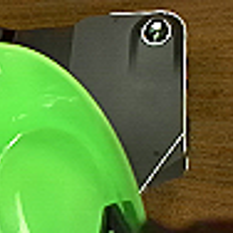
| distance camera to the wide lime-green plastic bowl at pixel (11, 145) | 17.2 centimeters |
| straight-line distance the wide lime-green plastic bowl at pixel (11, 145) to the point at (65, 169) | 5.3 centimeters |
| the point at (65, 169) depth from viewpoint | 15.8 centimeters |
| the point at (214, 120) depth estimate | 68.1 centimeters |
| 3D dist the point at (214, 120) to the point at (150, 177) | 37.5 centimeters |
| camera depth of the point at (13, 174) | 16.8 centimeters |
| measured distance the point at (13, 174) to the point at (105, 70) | 31.9 centimeters |
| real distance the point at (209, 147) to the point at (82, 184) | 59.7 centimeters |
